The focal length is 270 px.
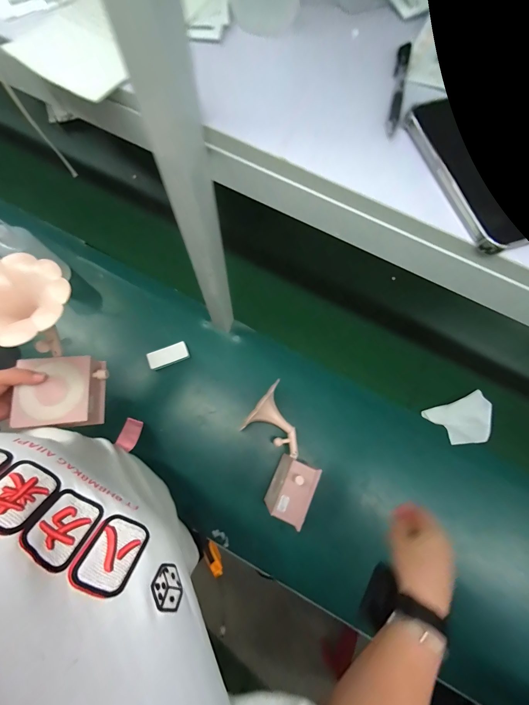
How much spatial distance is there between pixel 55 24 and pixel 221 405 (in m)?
0.63

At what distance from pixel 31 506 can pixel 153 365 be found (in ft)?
1.47

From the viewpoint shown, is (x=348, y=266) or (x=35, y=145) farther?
(x=35, y=145)

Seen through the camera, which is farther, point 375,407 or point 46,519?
point 375,407

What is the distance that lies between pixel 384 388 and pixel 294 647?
688 millimetres

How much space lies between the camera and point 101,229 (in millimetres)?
955

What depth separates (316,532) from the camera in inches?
23.11

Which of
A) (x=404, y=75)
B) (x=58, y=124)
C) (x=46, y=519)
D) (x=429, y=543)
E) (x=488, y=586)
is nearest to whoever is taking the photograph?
(x=46, y=519)

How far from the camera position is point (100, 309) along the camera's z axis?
0.70 m

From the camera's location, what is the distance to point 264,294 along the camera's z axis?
680mm

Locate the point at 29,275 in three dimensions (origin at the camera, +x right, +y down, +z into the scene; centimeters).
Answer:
(-31.8, -10.4, 36.9)

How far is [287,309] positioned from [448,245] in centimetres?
47.2

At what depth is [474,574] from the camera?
2.011ft

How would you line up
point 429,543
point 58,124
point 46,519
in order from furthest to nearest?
point 58,124 > point 429,543 > point 46,519

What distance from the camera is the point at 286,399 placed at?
73.1 cm

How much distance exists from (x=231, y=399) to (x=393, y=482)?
0.41 meters

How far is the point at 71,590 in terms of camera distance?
0.18 m

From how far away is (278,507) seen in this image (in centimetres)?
48.1

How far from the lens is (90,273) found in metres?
0.72

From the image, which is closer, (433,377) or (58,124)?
(433,377)

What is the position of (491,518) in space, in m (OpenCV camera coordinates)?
(0.547, 0.400, 0.657)

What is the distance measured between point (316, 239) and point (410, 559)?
0.60m

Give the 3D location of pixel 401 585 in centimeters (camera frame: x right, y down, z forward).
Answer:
(17.3, 29.4, 34.4)
